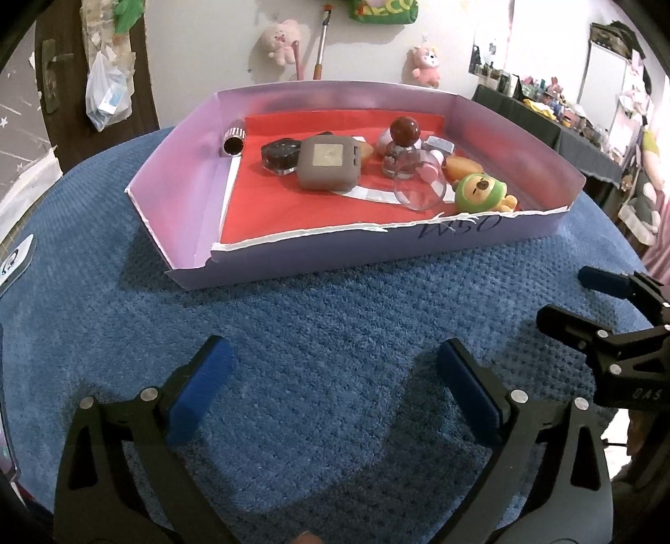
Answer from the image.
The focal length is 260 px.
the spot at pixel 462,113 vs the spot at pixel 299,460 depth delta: 191 mm
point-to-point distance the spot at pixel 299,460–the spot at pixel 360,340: 62 mm
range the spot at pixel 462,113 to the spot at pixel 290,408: 373 mm
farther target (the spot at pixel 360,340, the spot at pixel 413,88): the spot at pixel 413,88
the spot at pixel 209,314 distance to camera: 123 mm
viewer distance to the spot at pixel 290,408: 96 mm
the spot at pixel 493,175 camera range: 242 mm
